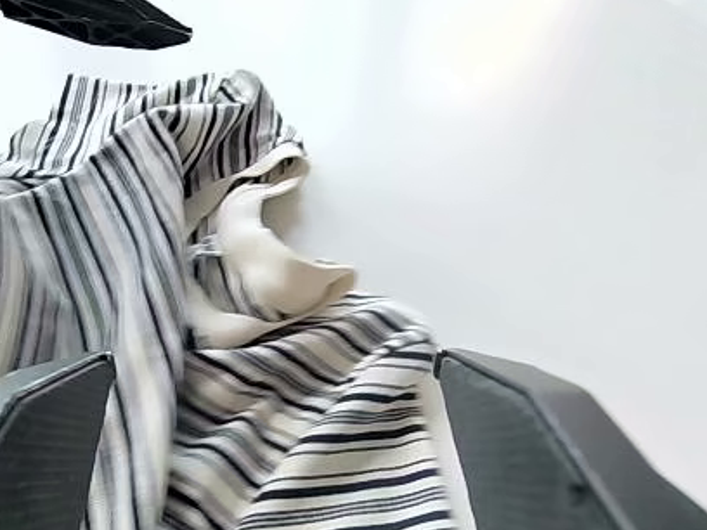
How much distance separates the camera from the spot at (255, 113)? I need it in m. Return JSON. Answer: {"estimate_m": 0.312}
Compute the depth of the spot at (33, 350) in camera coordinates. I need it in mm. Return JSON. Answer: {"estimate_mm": 196}
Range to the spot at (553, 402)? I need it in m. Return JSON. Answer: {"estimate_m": 0.071}
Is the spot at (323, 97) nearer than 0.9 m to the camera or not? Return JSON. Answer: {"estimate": true}
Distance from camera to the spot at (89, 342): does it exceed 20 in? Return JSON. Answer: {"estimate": false}
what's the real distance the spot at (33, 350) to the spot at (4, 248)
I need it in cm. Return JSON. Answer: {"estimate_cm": 4.7}
